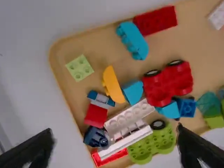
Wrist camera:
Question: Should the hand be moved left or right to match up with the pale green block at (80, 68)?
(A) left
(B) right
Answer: A

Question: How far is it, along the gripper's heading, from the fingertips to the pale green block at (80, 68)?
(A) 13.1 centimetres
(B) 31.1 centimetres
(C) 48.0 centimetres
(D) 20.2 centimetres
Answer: A

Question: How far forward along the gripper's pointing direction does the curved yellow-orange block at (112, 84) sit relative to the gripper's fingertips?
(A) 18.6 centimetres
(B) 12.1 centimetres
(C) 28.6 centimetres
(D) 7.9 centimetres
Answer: B

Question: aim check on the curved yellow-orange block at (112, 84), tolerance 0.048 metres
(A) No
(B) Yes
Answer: B

